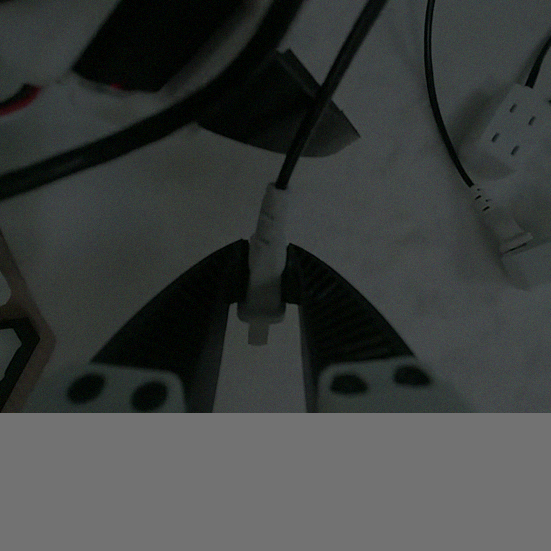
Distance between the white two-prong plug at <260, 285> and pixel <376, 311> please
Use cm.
3.9

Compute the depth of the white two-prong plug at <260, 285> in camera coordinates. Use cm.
12.4

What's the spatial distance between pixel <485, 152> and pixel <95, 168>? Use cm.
20.1

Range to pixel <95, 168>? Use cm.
20.1

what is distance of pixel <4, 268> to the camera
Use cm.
18.5

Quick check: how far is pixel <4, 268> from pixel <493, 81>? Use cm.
28.4

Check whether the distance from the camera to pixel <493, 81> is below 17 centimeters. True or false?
False.

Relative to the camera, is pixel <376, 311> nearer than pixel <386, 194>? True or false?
True.

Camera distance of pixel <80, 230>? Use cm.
19.4

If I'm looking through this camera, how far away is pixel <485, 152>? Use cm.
20.0

